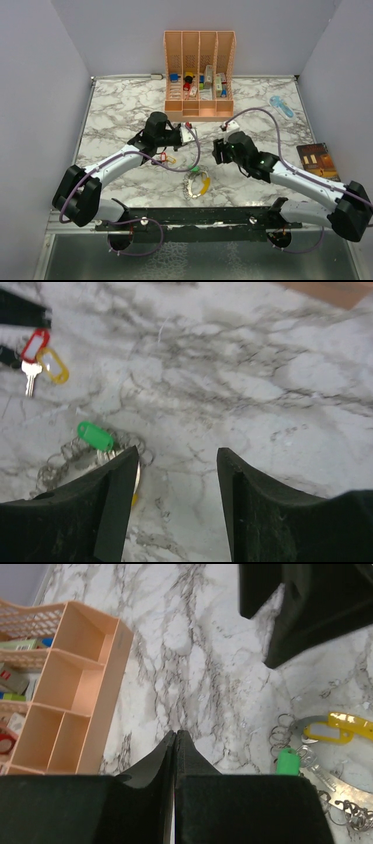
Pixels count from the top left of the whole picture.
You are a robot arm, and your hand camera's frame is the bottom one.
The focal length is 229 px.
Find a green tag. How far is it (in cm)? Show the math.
Location: (286, 760)
Endpoints: (277, 759), (300, 761)
Apparent span = √((300 - 277)² + (761 - 759)²) = 23 px
Physical span ≈ 2.3 cm
Depth = focal length × physical span / apparent span = 229 × 2.3 / 23 = 22.9 cm
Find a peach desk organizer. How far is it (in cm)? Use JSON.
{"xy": [70, 693], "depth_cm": 35.4}
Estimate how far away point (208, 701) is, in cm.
31.2
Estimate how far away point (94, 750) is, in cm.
32.7
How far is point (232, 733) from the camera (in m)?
0.289
